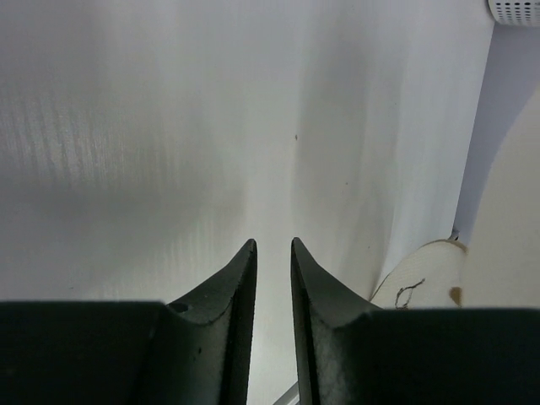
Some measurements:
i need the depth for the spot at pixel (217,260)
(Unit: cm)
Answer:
17.9
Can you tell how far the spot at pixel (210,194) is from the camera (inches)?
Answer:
6.5
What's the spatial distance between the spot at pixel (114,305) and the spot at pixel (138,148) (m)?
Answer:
0.108
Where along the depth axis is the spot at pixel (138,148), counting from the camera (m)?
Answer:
0.131
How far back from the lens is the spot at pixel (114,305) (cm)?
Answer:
3.5
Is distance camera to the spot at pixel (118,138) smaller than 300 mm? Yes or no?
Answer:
yes
